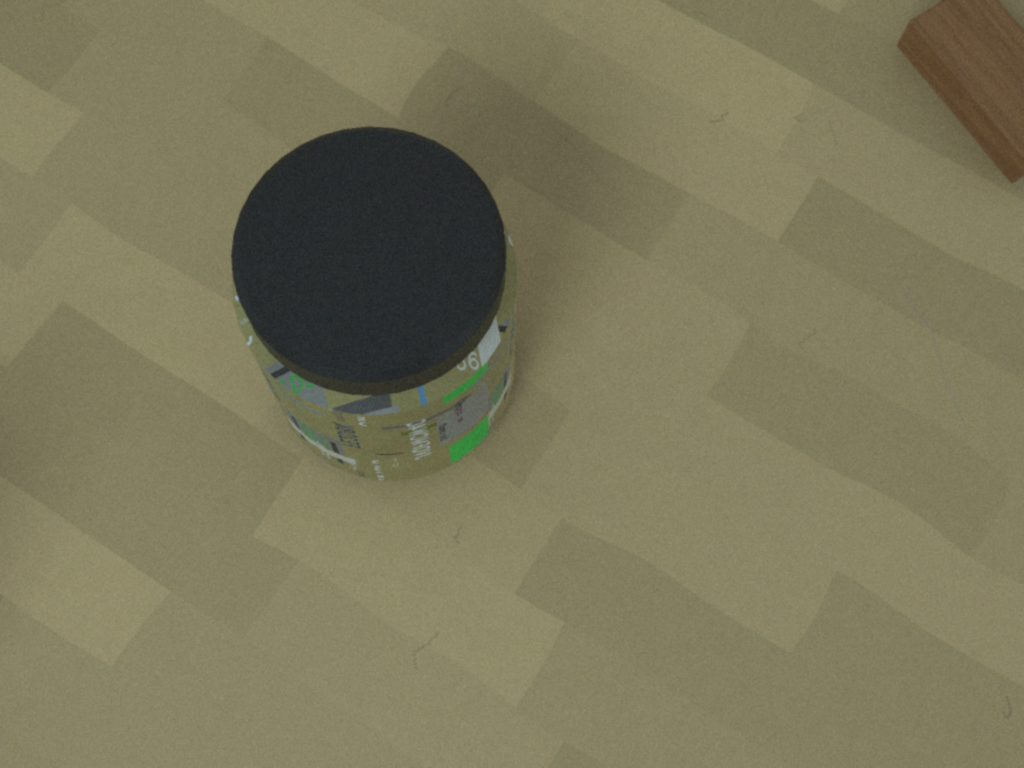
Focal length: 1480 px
camera-to-jar @ (378, 300) distance: 13.9 inches
Distance (the jar @ (378, 300), pixel (994, 4)): 9.5 inches
pixel (252, 743) to pixel (476, 603) dist: 2.9 inches
pixel (376, 341) depth from viewpoint: 13.8 inches
